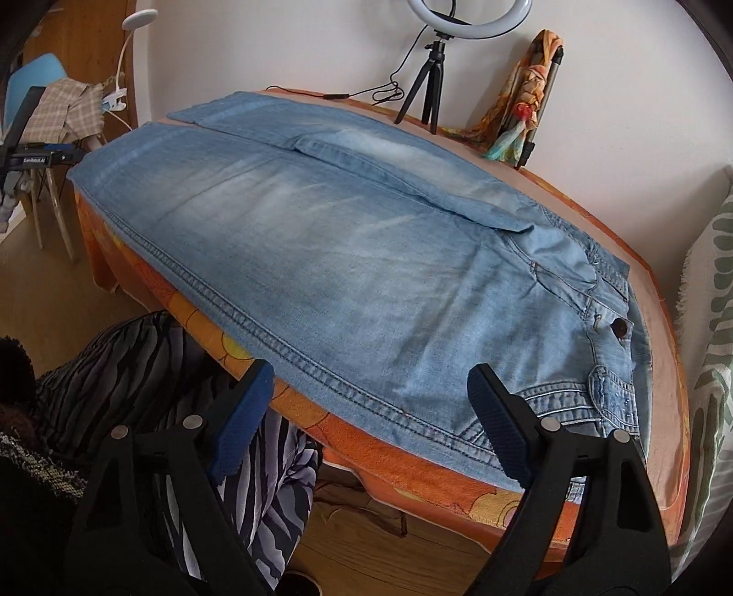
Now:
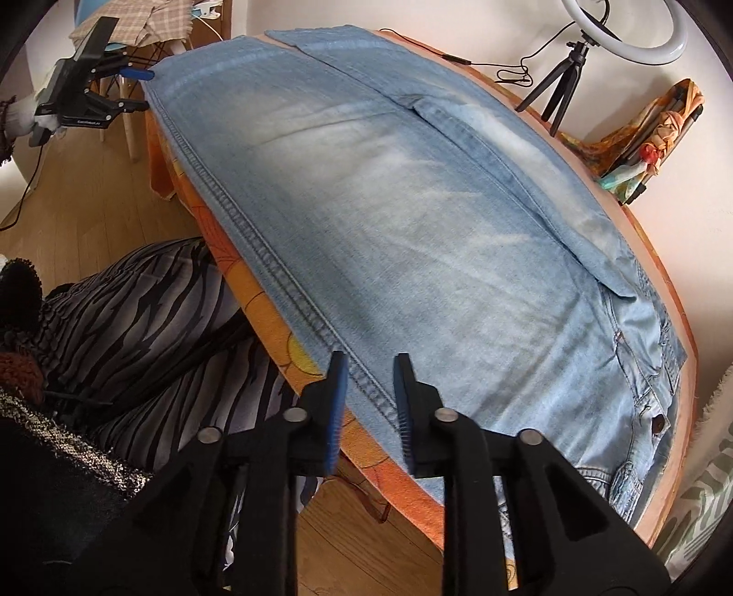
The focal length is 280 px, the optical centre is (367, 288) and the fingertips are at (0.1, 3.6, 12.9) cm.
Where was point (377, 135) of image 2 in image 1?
[268, 176]
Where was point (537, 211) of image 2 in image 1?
[415, 192]
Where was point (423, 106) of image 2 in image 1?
[302, 143]
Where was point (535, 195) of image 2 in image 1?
[409, 180]
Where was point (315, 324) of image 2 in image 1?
[239, 319]
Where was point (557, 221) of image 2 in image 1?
[434, 193]
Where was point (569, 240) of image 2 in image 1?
[450, 204]
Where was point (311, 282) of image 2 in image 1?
[230, 291]
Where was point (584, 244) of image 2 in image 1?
[465, 202]
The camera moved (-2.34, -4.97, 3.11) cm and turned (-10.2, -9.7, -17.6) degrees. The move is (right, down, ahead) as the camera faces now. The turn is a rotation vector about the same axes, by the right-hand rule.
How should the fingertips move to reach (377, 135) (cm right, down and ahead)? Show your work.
In image 1: (268, 176)
Lens distortion: significant, but it mostly cancels in the depth
Corrected for the turn = (268, 176) rotated by (10.2, 9.7, 17.6) degrees = (359, 99)
Parallax in y = 99 - 135 = -36 px
Pixels from centre = 99 - 288 = -189 px
Depth = (focal length * move down - pixels from centre * move ahead) / parallax = (280 * (-4.97) - (-189) * 3.11) / (-36) = (-1391.6 - (-587.79)) / (-36) = -803.81 / (-36) = 22.3 cm
Right of the camera ≈ 0.9 cm
Down from the camera ≈ -13.7 cm
Offset = (right, down, depth) - fingertips = (0.9, -13.7, 22.3) - (0.1, 3.6, 12.9) = (0.8, -17.3, 9.4) cm
Between the fingers? no
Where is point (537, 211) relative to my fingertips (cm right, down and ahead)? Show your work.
In image 1: (415, 192)
Lens distortion: too large to triangulate
Depth by eye ≈ 21.4 cm
Right of the camera ≈ 15.4 cm
Down from the camera ≈ -7.1 cm
Offset = (right, down, depth) - fingertips = (15.4, -7.1, 21.4) - (0.1, 3.6, 12.9) = (15.3, -10.7, 8.5) cm
Between the fingers? no
